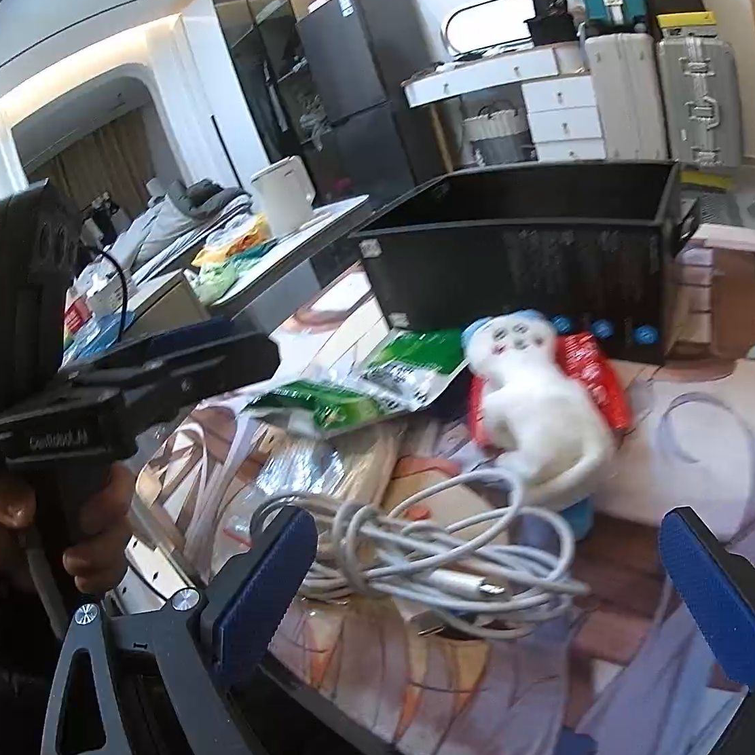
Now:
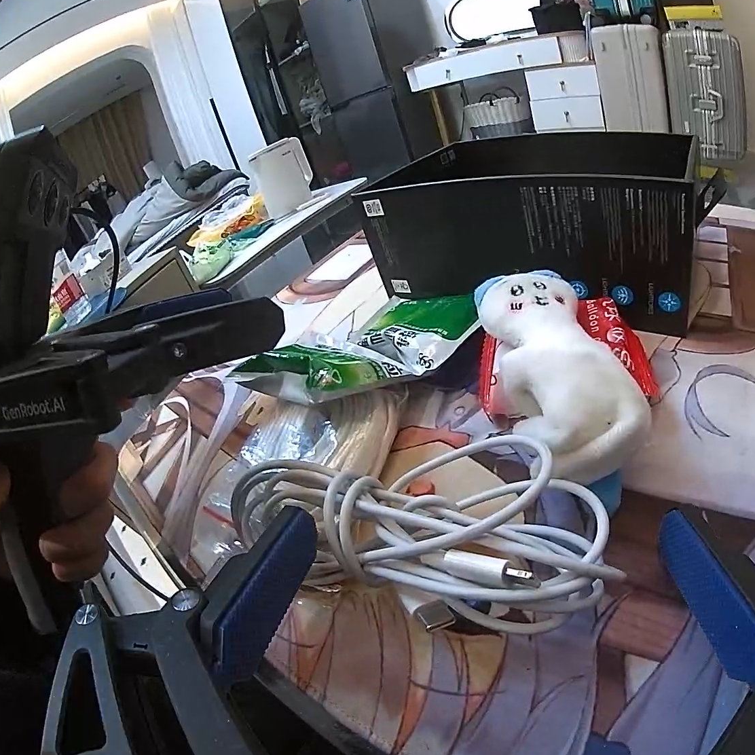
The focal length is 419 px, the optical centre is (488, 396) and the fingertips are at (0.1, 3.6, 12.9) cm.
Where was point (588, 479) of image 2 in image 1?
[560, 506]
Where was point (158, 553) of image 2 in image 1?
[178, 568]
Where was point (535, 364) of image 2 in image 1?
[513, 406]
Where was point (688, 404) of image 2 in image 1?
[660, 433]
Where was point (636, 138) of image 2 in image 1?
[618, 171]
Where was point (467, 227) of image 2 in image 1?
[457, 267]
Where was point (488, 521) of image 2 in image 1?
[471, 543]
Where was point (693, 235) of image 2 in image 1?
[668, 269]
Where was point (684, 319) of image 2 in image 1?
[661, 349]
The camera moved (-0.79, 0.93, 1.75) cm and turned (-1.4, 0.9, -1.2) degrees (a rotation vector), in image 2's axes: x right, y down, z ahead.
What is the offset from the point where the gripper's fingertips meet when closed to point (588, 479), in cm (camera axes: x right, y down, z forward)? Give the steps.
In image 1: (560, 506)
Lens distortion: small
Corrected for the turn = (560, 506) rotated by (1.4, -0.9, 1.2) degrees = (551, 496)
Disparity in x = 551 - 588 = -37 px
Pixels from centre = 551 - 488 = 63 px
Depth = (focal length * move right - pixels from centre * move ahead) / disparity = (419 * (-0.79) - 63 * 1.75) / (-37) = (-331.01 - 110.25) / (-37) = -441.26 / (-37) = 11.9 cm
Right of the camera = (x - centre x) * depth / focal length = (588 - 488) * 11.9 / 419 = 2.8 cm
Down from the camera = (y - centre y) * depth / focal length = (479 - 396) * 11.9 / 419 = 2.4 cm
From the fingertips = (right, down, depth) - fingertips = (2.8, 2.4, 11.9) - (0.1, 3.6, 12.9) = (2.7, -1.2, -1.0) cm
If I closed now, would that point be between the fingertips? maybe
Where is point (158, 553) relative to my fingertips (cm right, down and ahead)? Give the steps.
In image 1: (178, 568)
Lens distortion: too large to triangulate
Depth: about 14.0 cm
Right of the camera: about -15.6 cm
Down from the camera: about 7.4 cm
From the fingertips = (right, down, depth) - fingertips = (-15.6, 7.4, 14.0) - (0.1, 3.6, 12.9) = (-15.7, 3.8, 1.1) cm
If I closed now, would that point be between the fingertips? no
